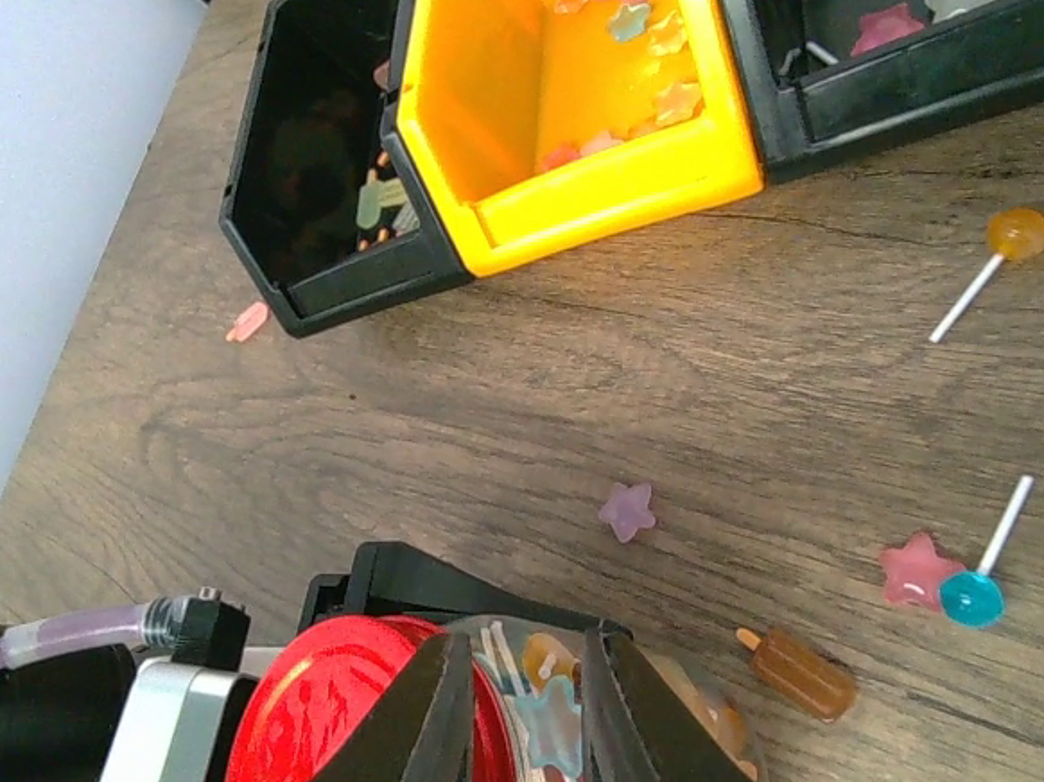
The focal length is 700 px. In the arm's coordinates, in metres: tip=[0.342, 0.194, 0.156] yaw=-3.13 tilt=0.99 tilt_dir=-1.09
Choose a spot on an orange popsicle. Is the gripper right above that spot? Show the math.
Orange popsicle: pixel (800, 673)
Spot straight below the gripper: (795, 701)
Gap right in the image ≈ 0.003 m
Gap up in the image ≈ 0.008 m
Image right, in the arm's axes = (cos(yaw), sin(yaw)) = (cos(-3.13), sin(-3.13)) = (-1.000, -0.012)
Image up, in the arm's axes = (-sin(yaw), cos(yaw)) = (0.012, -1.000)
Move = gap right × image right + gap up × image up = 0.003 × (-1.000, -0.012) + 0.008 × (0.012, -1.000) = (-0.003, -0.008) m
Target = tip + move = (0.342, 0.194) + (-0.003, -0.008) = (0.339, 0.186) m
Distance to move = √((-0.003)² + (-0.008)²) = 0.009 m
Lined up (within 0.02 m)? 0.009 < 0.02, so yes
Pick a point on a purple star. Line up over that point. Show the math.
Purple star: pixel (626, 512)
Spot straight below the gripper: (795, 701)
Gap right in the image ≈ -0.048 m
Gap up in the image ≈ 0.064 m
Image right, in the arm's axes = (cos(yaw), sin(yaw)) = (cos(-3.13), sin(-3.13)) = (-1.000, -0.012)
Image up, in the arm's axes = (-sin(yaw), cos(yaw)) = (0.012, -1.000)
Move = gap right × image right + gap up × image up = -0.048 × (-1.000, -0.012) + 0.064 × (0.012, -1.000) = (0.049, -0.063) m
Target = tip + move = (0.342, 0.194) + (0.049, -0.063) = (0.391, 0.131) m
Distance to move = √(0.049² + (-0.063)²) = 0.080 m
Already lined up (within 0.02 m)? 0.080 ≥ 0.02, so no
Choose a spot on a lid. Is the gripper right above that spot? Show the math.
Lid: pixel (329, 727)
Spot straight below the gripper: (795, 701)
Gap right in the image ≈ -0.046 m
Gap up in the image ≈ -0.006 m
Image right, in the arm's axes = (cos(yaw), sin(yaw)) = (cos(-3.13), sin(-3.13)) = (-1.000, -0.012)
Image up, in the arm's axes = (-sin(yaw), cos(yaw)) = (0.012, -1.000)
Move = gap right × image right + gap up × image up = -0.046 × (-1.000, -0.012) + (-0.006) × (0.012, -1.000) = (0.046, 0.007) m
Target = tip + move = (0.342, 0.194) + (0.046, 0.007) = (0.388, 0.201) m
Distance to move = √(0.046² + 0.007²) = 0.047 m
Lined up (within 0.02 m)? 0.047 ≥ 0.02, so no
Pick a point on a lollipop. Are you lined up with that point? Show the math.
Lollipop: pixel (1016, 234)
Spot straight below the gripper: (795, 701)
Gap right in the image ≈ 0.081 m
Gap up in the image ≈ 0.121 m
Image right, in the arm's axes = (cos(yaw), sin(yaw)) = (cos(-3.13), sin(-3.13)) = (-1.000, -0.012)
Image up, in the arm's axes = (-sin(yaw), cos(yaw)) = (0.012, -1.000)
Move = gap right × image right + gap up × image up = 0.081 × (-1.000, -0.012) + 0.121 × (0.012, -1.000) = (-0.080, -0.122) m
Target = tip + move = (0.342, 0.194) + (-0.080, -0.122) = (0.262, 0.072) m
Distance to move = √((-0.080)² + (-0.122)²) = 0.146 m
Lined up (within 0.02 m)? 0.146 ≥ 0.02, so no
